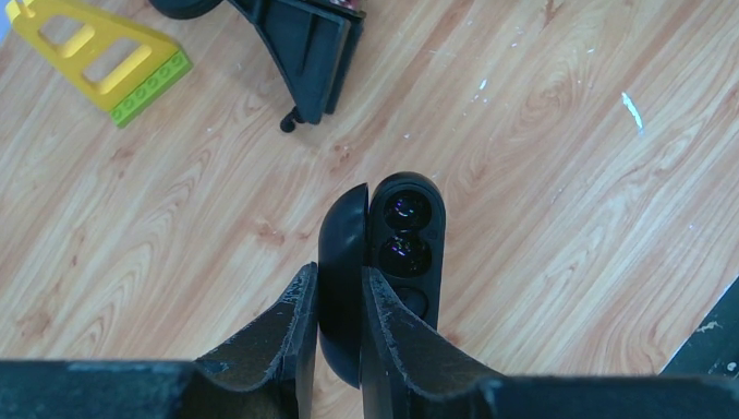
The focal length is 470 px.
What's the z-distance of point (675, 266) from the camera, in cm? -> 31.9cm
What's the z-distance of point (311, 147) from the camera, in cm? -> 40.0cm
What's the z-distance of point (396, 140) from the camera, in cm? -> 38.3cm
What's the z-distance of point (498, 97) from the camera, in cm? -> 36.8cm
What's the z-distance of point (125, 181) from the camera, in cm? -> 44.3cm
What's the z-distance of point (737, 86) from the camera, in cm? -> 32.9cm
